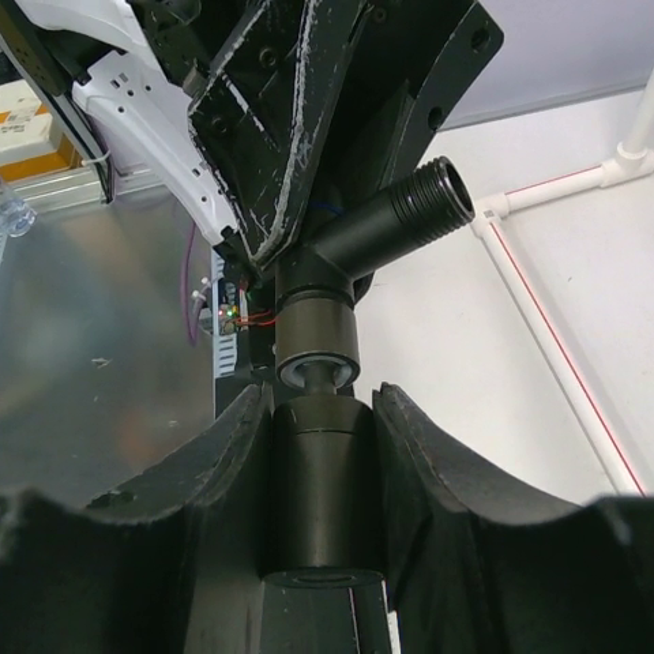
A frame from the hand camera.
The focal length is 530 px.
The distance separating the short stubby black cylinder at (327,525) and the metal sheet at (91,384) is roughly 62.9 centimeters.
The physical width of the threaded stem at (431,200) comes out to 2.0 centimeters.
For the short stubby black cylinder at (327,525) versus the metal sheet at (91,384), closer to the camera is the short stubby black cylinder.
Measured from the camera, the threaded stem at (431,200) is 13.9 centimeters away.
